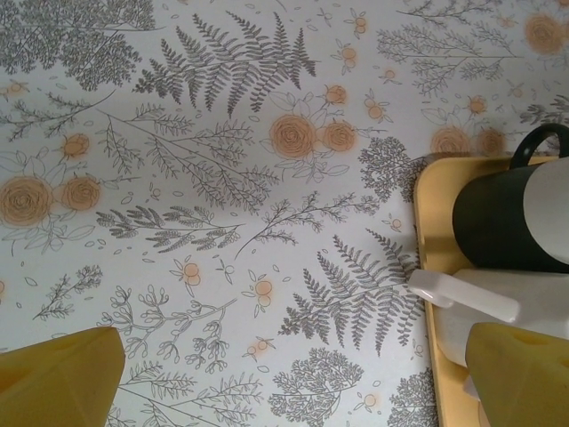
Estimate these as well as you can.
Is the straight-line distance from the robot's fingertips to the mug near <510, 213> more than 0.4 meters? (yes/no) no
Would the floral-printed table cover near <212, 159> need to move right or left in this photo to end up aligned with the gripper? right
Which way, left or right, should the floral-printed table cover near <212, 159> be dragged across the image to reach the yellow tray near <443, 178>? right
